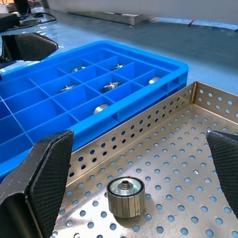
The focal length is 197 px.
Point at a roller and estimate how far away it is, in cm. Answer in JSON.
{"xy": [125, 196], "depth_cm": 16.4}
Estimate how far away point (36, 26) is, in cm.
90.8
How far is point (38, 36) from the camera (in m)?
0.19
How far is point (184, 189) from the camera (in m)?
0.20
